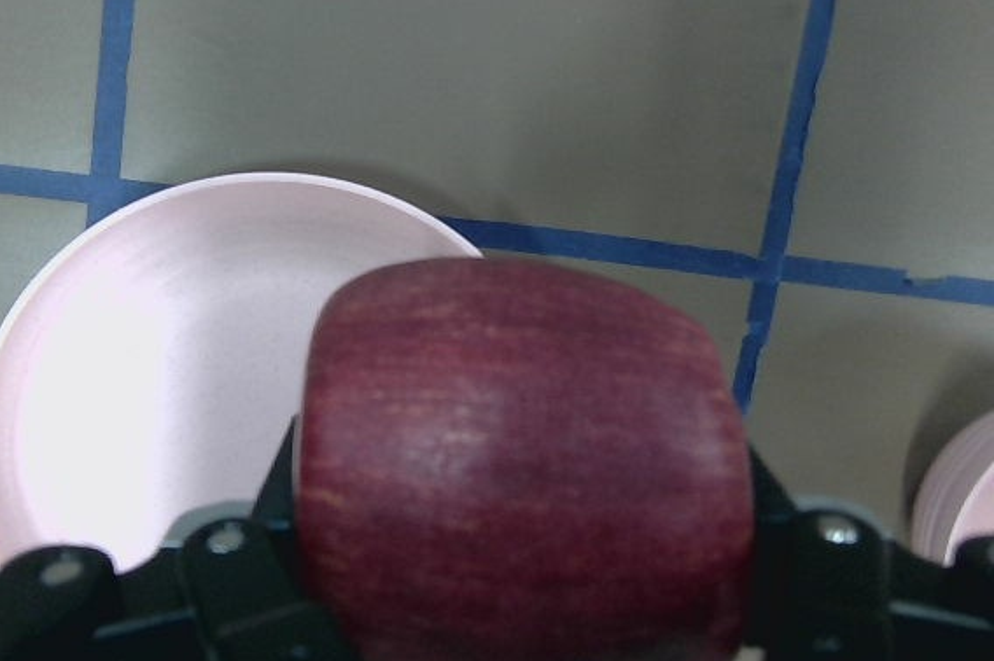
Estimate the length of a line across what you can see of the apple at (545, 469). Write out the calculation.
Physical size: about 6.7 cm
Edges: (296, 469), (748, 469)
Apparent size = 748 - 296 = 452 px
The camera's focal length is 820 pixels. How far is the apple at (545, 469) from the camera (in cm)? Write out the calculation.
Distance = focal length * physical size / apparent size = 820 * 6.7 / 452 = 12.2 cm
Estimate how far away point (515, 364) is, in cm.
11.9
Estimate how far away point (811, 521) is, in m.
0.111
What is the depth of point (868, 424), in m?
0.315
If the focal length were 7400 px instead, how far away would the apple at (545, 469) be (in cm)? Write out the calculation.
Distance = focal length * physical size / apparent size = 7400 * 6.7 / 452 = 109.7 cm
